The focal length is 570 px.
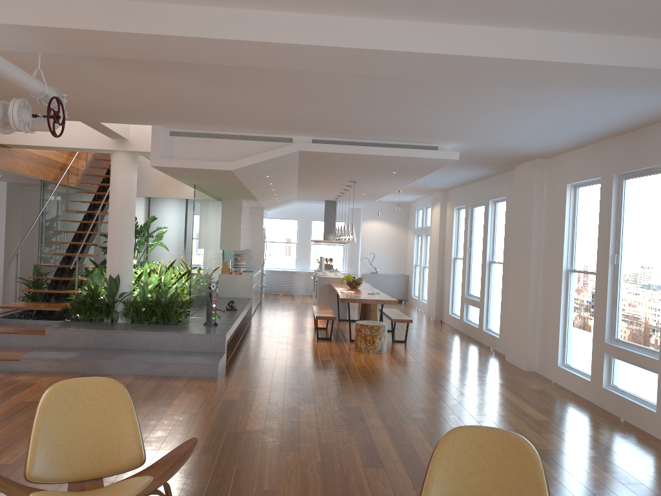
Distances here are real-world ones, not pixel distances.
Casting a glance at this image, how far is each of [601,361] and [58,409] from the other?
502cm

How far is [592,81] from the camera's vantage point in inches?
144

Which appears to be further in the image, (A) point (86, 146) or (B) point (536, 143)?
(A) point (86, 146)

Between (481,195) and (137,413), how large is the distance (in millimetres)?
6827

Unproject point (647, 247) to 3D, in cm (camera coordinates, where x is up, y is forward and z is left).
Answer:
(1, 523, -289)

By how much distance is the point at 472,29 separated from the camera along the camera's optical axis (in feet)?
10.7

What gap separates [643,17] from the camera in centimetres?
305

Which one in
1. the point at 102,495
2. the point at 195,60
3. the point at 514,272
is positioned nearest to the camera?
the point at 102,495

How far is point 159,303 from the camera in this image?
7.36m

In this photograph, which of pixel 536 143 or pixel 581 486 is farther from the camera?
pixel 536 143

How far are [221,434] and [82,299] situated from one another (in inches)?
146

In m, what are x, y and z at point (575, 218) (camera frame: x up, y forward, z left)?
(0.34, 6.64, -2.84)

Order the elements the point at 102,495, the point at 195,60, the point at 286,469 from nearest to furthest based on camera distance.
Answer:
the point at 102,495 < the point at 195,60 < the point at 286,469

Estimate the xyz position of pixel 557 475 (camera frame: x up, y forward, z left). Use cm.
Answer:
(-156, 393, -156)

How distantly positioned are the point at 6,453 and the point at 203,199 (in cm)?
551

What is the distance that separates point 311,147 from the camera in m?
6.35

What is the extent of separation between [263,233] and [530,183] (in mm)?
7635

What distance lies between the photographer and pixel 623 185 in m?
5.63

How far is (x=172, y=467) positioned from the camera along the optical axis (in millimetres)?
2661

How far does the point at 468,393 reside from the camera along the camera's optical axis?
6041mm

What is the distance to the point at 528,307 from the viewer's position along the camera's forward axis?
730cm

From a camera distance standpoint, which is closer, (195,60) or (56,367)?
(195,60)

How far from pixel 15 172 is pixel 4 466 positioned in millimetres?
5156
